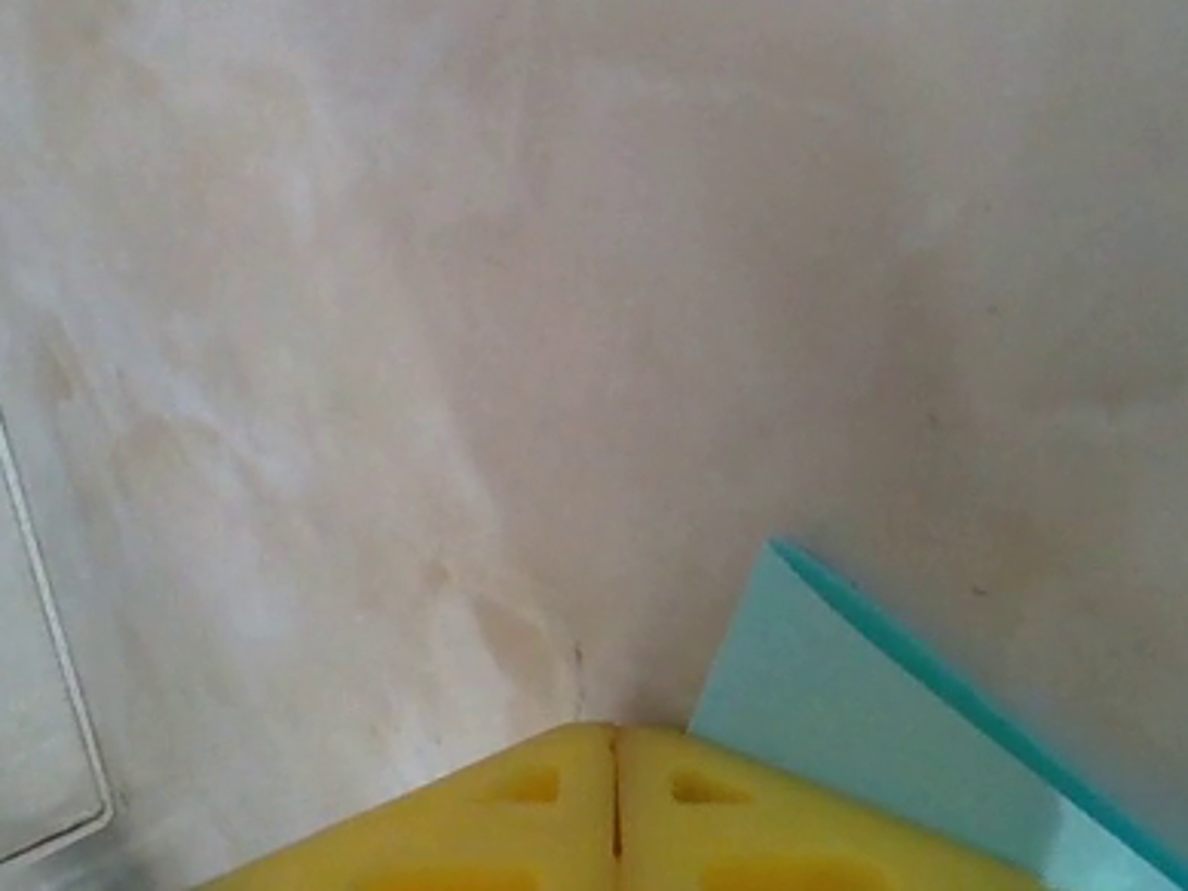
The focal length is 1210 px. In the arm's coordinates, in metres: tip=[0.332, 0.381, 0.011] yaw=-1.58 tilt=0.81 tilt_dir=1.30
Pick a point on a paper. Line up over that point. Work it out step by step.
Paper: pixel (913, 766)
Where the gripper would land: (633, 778)
Offset right in the picture ≈ 0.025 m
Offset up in the picture ≈ 0.013 m
Picture right, in the arm's axes = (cos(yaw), sin(yaw)) = (cos(-1.58), sin(-1.58)) = (-0.009, -1.000)
Picture up, in the arm's axes = (-sin(yaw), cos(yaw)) = (1.000, -0.009)
Move = offset right · picture right + offset up · picture up = 0.025 · (-0.009, -1.000) + 0.013 · (1.000, -0.009) = (0.013, -0.025) m
Target = tip + move = (0.332, 0.381) + (0.013, -0.025) = (0.345, 0.356) m
Length of the move = √(0.013² + (-0.025)²) = 0.028 m
Lined up to begin with (within 0.02 m)? 0.028 ≥ 0.02, so no
